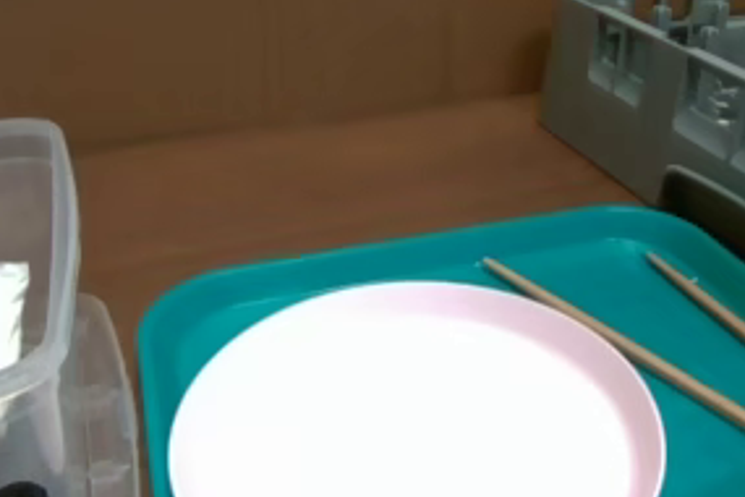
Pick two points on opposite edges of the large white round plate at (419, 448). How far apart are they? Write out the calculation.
Physical size: about 18.0 cm
Opposite edges: (171, 462), (662, 462)
Size in pixels = 662 - 171 = 491 px
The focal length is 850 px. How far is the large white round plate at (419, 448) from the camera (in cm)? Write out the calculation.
Depth = focal length * physical size / size in pixels = 850 * 18.0 / 491 = 31.2 cm
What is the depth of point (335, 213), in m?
0.515
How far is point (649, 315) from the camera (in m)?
0.431
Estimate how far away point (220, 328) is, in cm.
40.5
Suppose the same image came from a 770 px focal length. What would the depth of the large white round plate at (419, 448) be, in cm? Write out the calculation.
Depth = focal length * physical size / size in pixels = 770 * 18.0 / 491 = 28.2 cm
